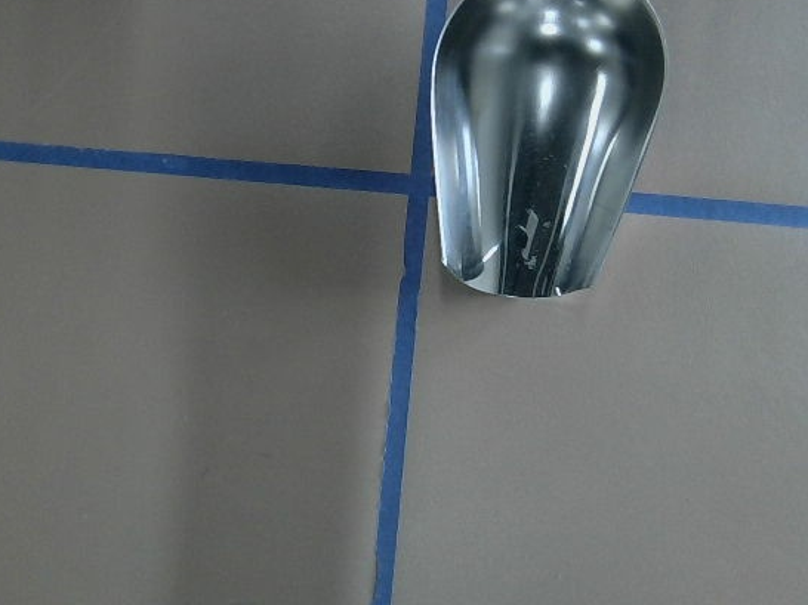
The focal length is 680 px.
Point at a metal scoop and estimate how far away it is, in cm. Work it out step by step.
Pixel: (548, 116)
Opposite edges: (431, 96), (660, 96)
Span in pixels = 660 − 431 = 229 px
Real span ≈ 9.6 cm
Depth = focal length × real span / span in pixels = 680 × 9.6 / 229 = 28.5 cm
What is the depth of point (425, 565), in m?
0.333
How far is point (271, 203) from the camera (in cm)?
33.6
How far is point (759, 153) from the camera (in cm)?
32.1
